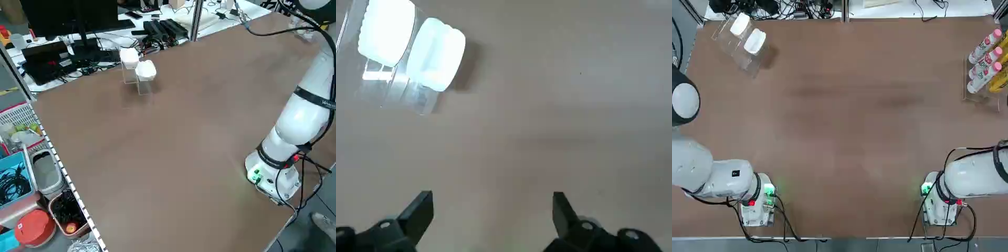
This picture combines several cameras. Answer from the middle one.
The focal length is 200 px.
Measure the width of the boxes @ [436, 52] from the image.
Roughly 4.5 in.

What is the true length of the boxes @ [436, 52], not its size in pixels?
Roughly 6.3 in.

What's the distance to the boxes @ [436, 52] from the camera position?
Roughly 18.9 in.

